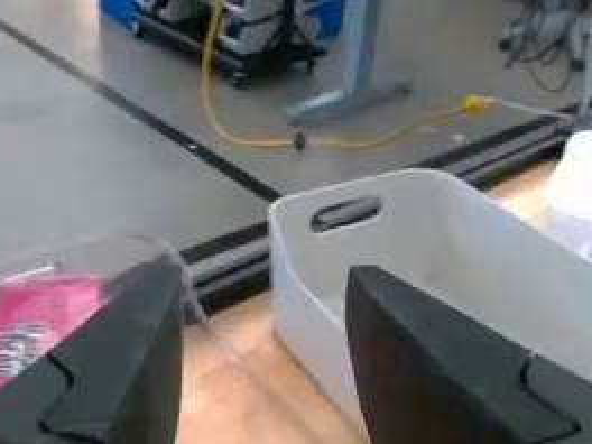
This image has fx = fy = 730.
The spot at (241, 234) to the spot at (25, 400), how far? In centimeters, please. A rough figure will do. 210cm
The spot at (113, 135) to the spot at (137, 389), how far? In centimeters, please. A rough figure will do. 267cm
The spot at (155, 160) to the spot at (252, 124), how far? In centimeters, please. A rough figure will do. 49cm
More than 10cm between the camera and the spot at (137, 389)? nope
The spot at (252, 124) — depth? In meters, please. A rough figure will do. 2.85m
